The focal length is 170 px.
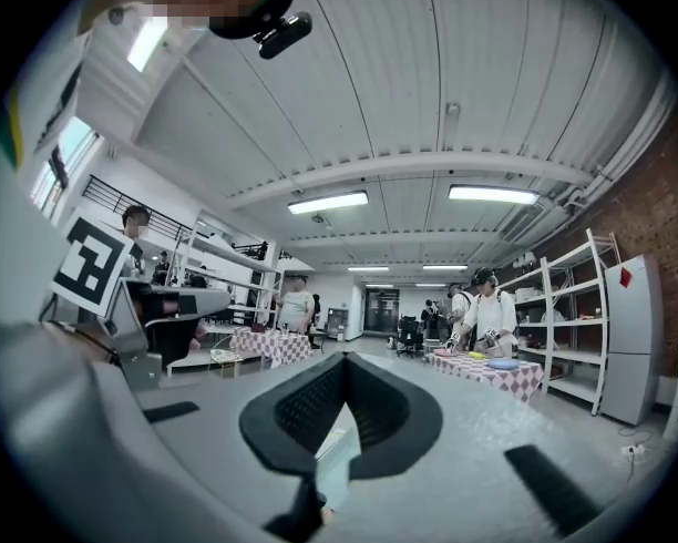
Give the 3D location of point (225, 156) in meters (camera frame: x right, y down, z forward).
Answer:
(-1.611, -1.612, 1.825)

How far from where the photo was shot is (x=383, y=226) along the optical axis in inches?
133.66

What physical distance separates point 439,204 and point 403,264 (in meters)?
2.85

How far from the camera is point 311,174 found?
2.07 metres

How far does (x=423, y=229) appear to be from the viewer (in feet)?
10.76

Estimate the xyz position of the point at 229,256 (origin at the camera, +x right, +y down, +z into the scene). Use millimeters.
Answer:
(-2055, -281, 2833)

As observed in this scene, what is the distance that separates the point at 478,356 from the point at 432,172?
7.167 ft

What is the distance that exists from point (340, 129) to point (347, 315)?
525.7cm

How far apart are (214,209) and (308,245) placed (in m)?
2.37

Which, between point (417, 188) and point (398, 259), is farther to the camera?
point (398, 259)

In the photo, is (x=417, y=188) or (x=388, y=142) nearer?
(x=388, y=142)

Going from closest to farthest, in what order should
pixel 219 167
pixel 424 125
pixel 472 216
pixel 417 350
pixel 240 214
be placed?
1. pixel 424 125
2. pixel 219 167
3. pixel 472 216
4. pixel 240 214
5. pixel 417 350

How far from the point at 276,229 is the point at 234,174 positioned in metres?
1.90

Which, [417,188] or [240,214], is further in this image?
[240,214]

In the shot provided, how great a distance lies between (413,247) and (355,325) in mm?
3397

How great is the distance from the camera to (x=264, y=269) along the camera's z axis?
11.800ft

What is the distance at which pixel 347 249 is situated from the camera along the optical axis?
474.7cm

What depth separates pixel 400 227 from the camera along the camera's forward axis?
3350 mm

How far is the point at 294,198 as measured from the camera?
275.4 centimetres

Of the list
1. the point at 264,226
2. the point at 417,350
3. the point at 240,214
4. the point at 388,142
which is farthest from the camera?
the point at 417,350

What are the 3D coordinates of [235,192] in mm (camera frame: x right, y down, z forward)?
(-1884, -1432, 2598)

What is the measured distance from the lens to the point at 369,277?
572.3 centimetres

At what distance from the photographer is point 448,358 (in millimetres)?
1205
